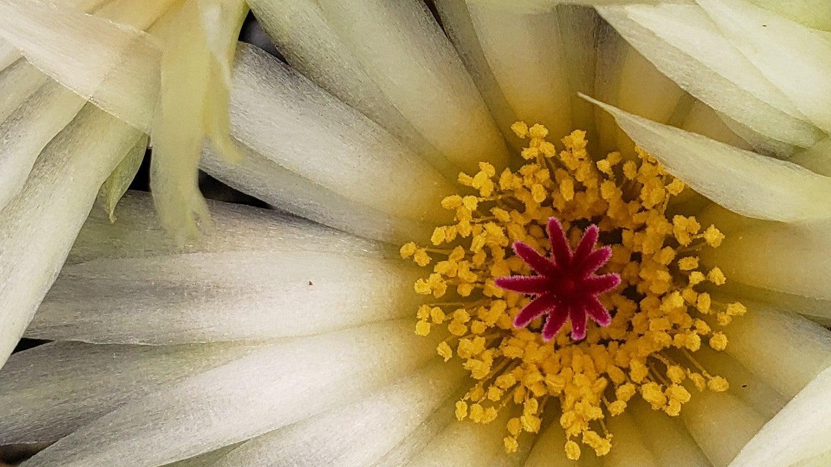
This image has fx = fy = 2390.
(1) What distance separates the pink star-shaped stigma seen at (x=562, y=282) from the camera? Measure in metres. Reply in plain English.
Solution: The depth of the pink star-shaped stigma seen at (x=562, y=282) is 0.137 metres.
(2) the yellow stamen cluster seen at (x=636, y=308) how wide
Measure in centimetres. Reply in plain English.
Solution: The real-world width of the yellow stamen cluster seen at (x=636, y=308) is close to 1.9 centimetres.
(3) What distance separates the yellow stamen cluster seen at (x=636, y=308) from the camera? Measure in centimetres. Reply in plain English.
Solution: Along the camera's viewing axis, the yellow stamen cluster seen at (x=636, y=308) is 14.5 centimetres out.
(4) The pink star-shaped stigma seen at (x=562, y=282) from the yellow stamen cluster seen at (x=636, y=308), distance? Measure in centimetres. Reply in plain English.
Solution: Measured point to point, the pink star-shaped stigma seen at (x=562, y=282) and the yellow stamen cluster seen at (x=636, y=308) are 1.0 centimetres apart.
